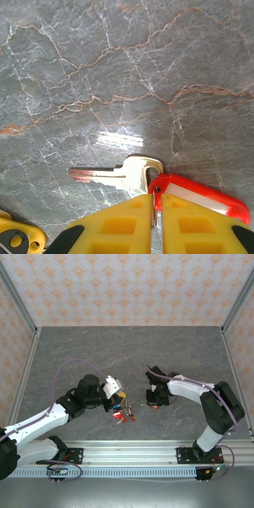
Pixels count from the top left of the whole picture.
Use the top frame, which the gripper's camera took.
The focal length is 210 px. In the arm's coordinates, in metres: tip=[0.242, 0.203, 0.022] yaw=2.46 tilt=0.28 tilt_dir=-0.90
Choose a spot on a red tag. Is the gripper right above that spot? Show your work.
Red tag: at (202, 196)
Spot straight below the gripper: (161, 191)
Offset right in the image ≈ 0.020 m
Offset up in the image ≈ 0.003 m
Image right, in the arm's axes = (cos(yaw), sin(yaw)) = (cos(2.46), sin(2.46)) = (-0.777, 0.630)
Image up, in the arm's axes = (-sin(yaw), cos(yaw)) = (-0.630, -0.777)
Move = offset right × image right + offset up × image up = 0.020 × (-0.777, 0.630) + 0.003 × (-0.630, -0.777) = (-0.017, 0.010) m
New position = tip + move = (0.242, 0.203) + (-0.017, 0.010) = (0.225, 0.213) m
Length of the move = √((-0.017)² + 0.010²) = 0.01972 m
Lined up (within 0.02 m)? 0.01972 < 0.02, so yes
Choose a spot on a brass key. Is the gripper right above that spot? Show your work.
Brass key: at (118, 173)
Spot straight below the gripper: (161, 191)
Offset right in the image ≈ -0.022 m
Offset up in the image ≈ 0.007 m
Image right, in the arm's axes = (cos(yaw), sin(yaw)) = (cos(2.46), sin(2.46)) = (-0.777, 0.630)
Image up, in the arm's axes = (-sin(yaw), cos(yaw)) = (-0.630, -0.777)
Move = offset right × image right + offset up × image up = -0.022 × (-0.777, 0.630) + 0.007 × (-0.630, -0.777) = (0.013, -0.019) m
New position = tip + move = (0.242, 0.203) + (0.013, -0.019) = (0.255, 0.184) m
Length of the move = √(0.013² + (-0.019)²) = 0.023 m
Lined up (within 0.02 m)? 0.023 ≥ 0.02, so no
